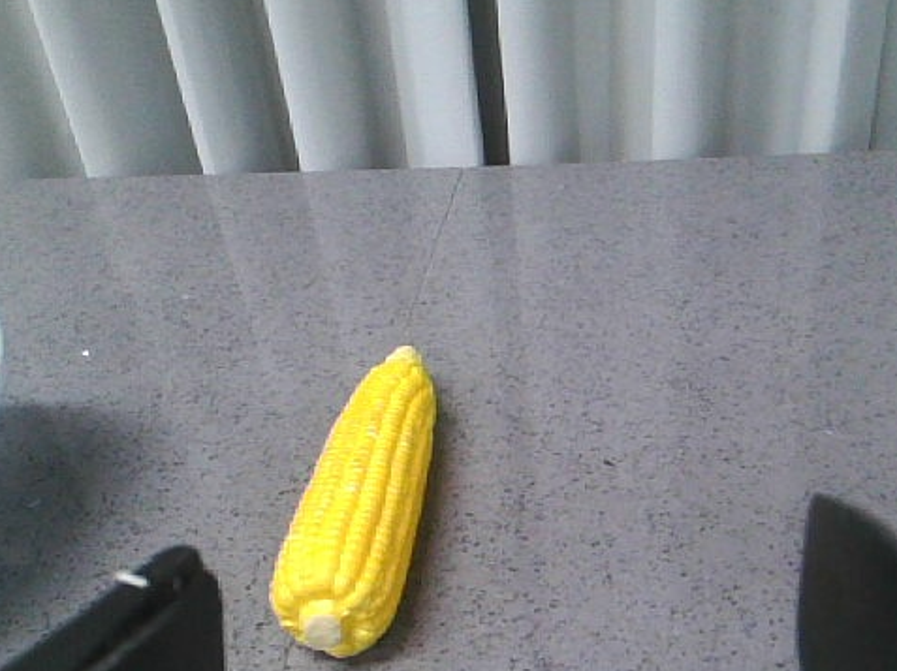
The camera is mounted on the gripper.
Prompt: Can you see the corn? Reply YES or NO.
Response: YES

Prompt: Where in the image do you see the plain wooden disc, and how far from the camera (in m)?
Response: I don't see a plain wooden disc.

